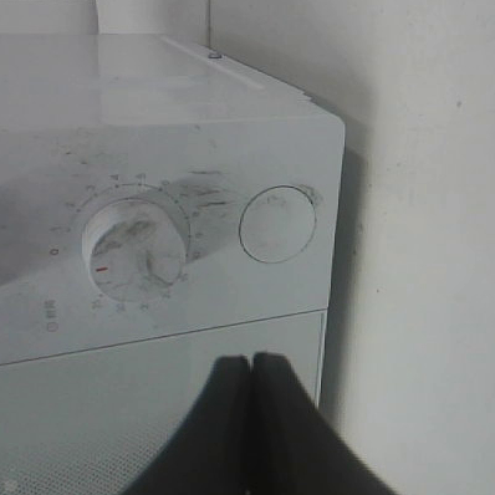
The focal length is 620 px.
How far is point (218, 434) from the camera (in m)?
0.087
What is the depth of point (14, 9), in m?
0.922
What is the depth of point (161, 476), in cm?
7.6
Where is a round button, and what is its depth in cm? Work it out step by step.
Pixel: (279, 225)
Edges: (277, 187), (277, 263)
Size in the image = 263 - 187 = 76 px
Physical size ≈ 3.4 cm
Distance from the camera = focal length × physical size / size in the image = 620 × 3.4 / 76 = 27.7 cm
